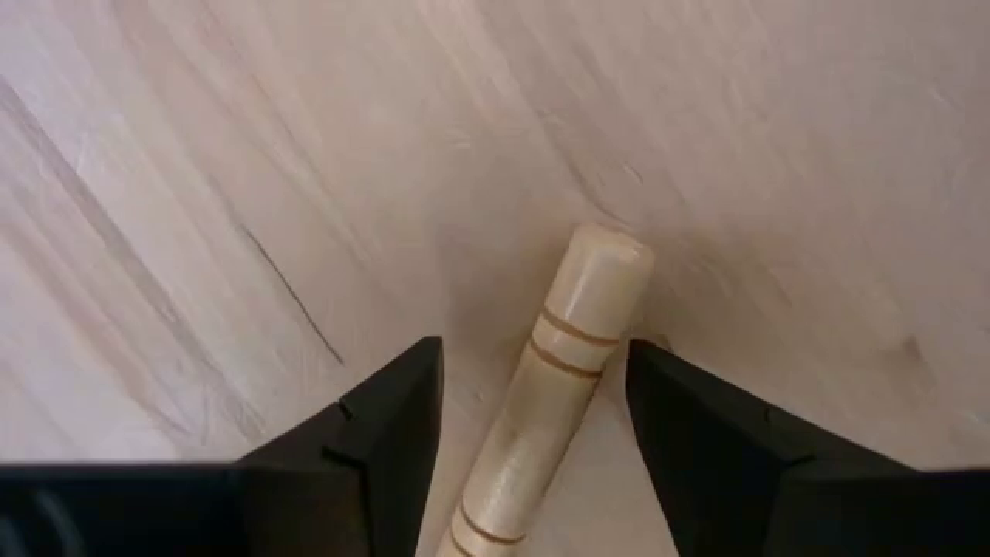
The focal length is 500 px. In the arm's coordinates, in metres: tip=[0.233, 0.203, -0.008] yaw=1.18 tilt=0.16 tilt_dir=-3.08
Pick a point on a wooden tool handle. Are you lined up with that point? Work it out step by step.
Wooden tool handle: pixel (607, 265)
Spot straight below the gripper: (542, 361)
Gap right in the picture: about 0.011 m
Gap up in the picture: about 0.023 m
Picture right, in the arm's axes = (cos(yaw), sin(yaw)) = (cos(1.18), sin(1.18)) = (0.381, 0.925)
Picture up, in the arm's axes = (-sin(yaw), cos(yaw)) = (-0.925, 0.381)
Move = gap right * picture right + gap up * picture up = 0.011 * (0.381, 0.925) + 0.023 * (-0.925, 0.381) = (-0.017, 0.019) m
Target = tip + move = (0.233, 0.203) + (-0.017, 0.019) = (0.216, 0.222) m
Distance to move = sqrt((-0.017)^2 + 0.019^2) = 0.025 m
Lined up (within 0.02 m)? 0.025 >= 0.02, so no
